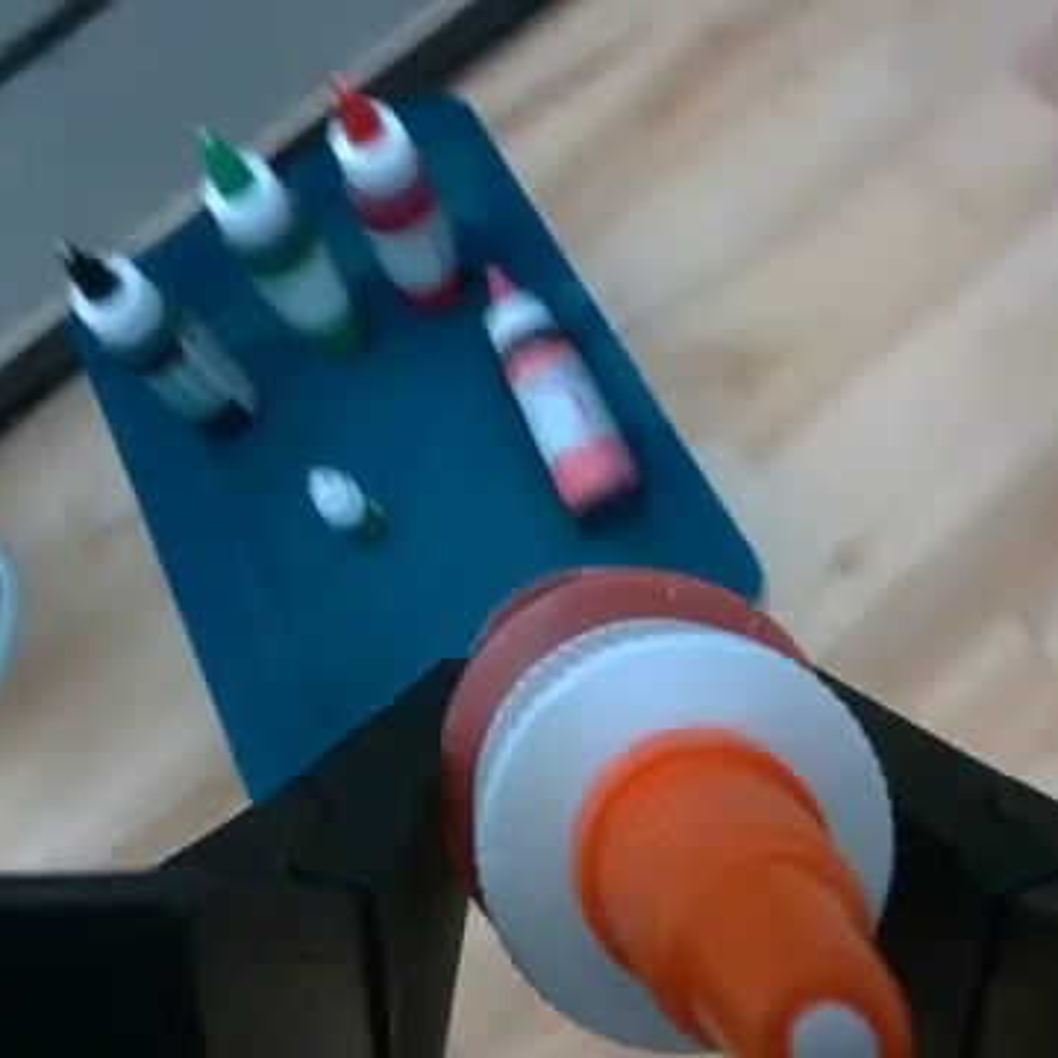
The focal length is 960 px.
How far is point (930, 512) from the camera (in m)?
0.378
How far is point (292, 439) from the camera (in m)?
0.428
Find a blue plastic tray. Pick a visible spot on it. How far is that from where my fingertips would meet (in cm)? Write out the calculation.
Where the fingertips would meet: pixel (630, 704), depth ≈ 11.0 cm
Blue plastic tray: pixel (321, 615), depth ≈ 40.0 cm
Ahead = object depth - fingertip depth = 40.0 - 11.0 = 29.0 cm
Right of the fingertips ≈ -10.3 cm
Down from the fingertips ≈ 1.3 cm
Total distance = √(ahead² + right² + down²) = √(29.0² + (-10.3)² + 1.3²) = 30.8 cm
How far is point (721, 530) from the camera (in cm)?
35.5
